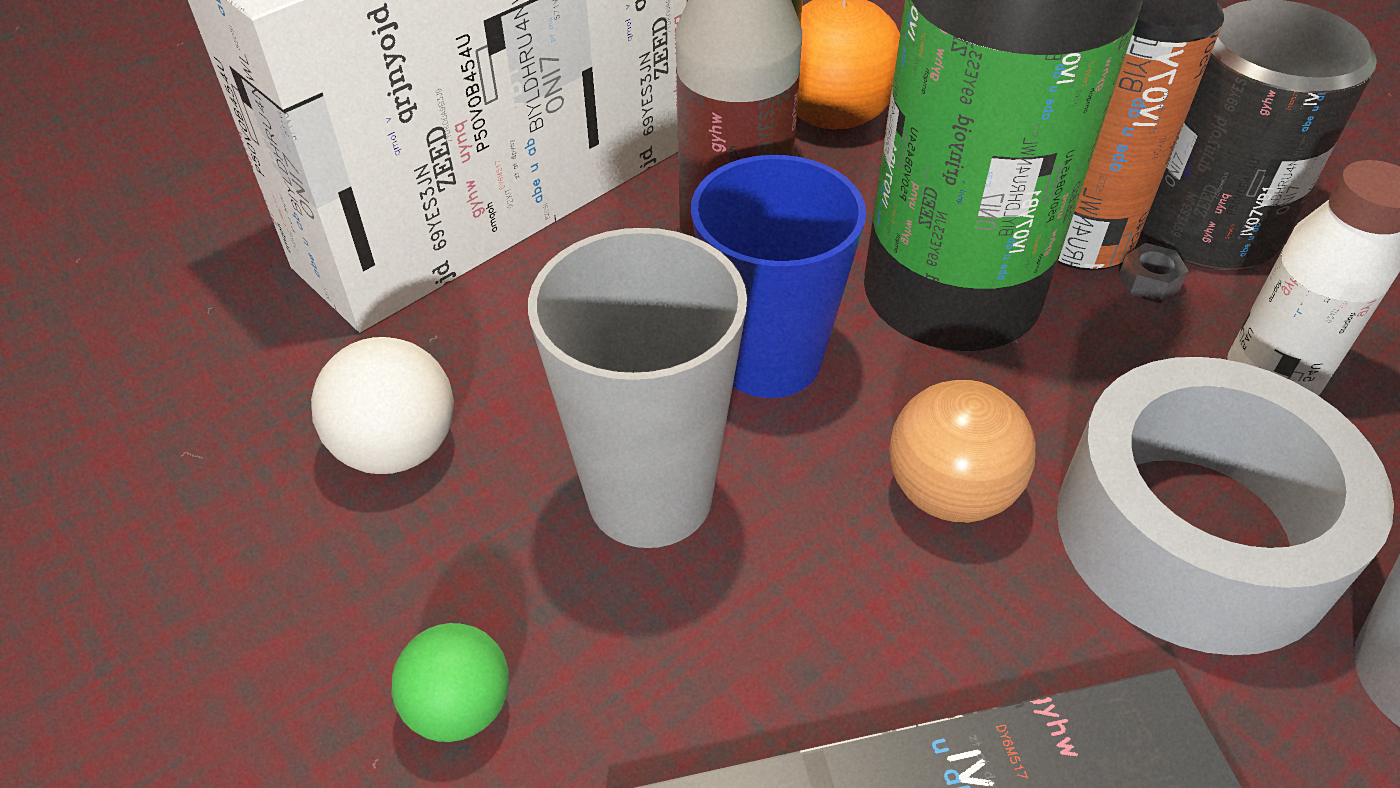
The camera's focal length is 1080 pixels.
What's the camera's distance to the cup at (641,417)? (Unit: metres) 0.358 meters or so.
Can you tell how far the surface at (418,266) is from the camera? (Unit: metres) Looks like 0.517 meters.
I want to know how far the bottle at (1327,280) is from the surface at (981,465). (Unit: metres) It's about 0.167 meters.
I'd like the distance from the camera to the surface at (558,355). (Unit: metres) About 0.348 meters from the camera.
Please estimate how far the surface at (418,266) lies from the cup at (641,417). (Unit: metres) 0.208 meters
